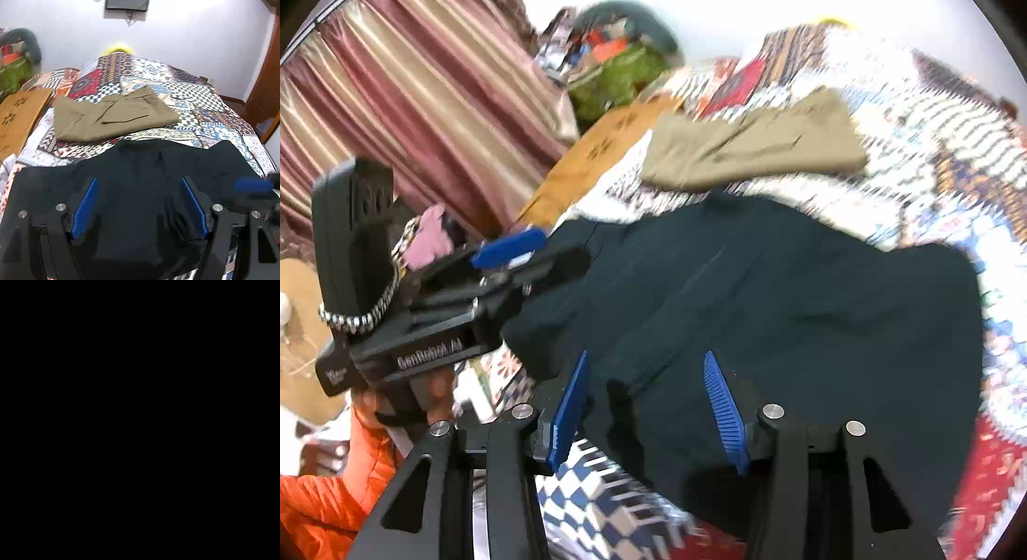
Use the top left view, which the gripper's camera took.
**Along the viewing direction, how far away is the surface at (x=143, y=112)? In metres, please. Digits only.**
0.357

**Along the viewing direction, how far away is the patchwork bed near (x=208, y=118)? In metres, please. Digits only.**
0.429

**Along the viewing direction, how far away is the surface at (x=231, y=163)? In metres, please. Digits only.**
0.248

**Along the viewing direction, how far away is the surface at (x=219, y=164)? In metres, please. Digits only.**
0.246

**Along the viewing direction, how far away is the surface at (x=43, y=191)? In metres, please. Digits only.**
0.188

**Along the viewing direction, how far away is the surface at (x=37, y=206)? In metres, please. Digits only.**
0.164

